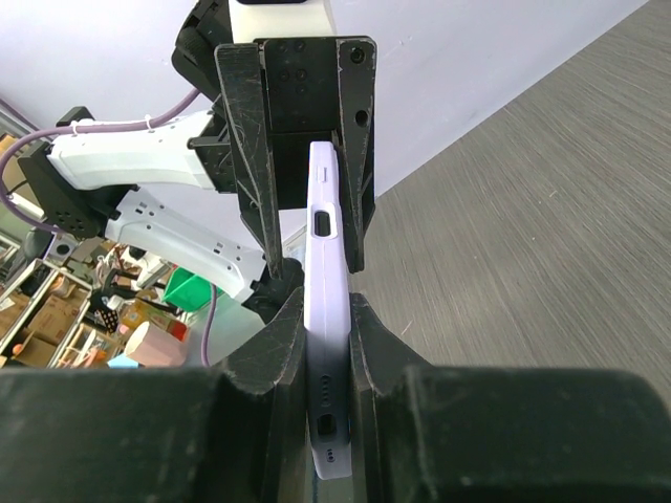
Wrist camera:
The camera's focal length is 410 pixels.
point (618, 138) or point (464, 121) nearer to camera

Point (618, 138).

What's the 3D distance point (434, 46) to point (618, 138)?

About 33.0 cm, straight-line.

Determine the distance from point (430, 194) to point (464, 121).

I'd say 19.2 cm.

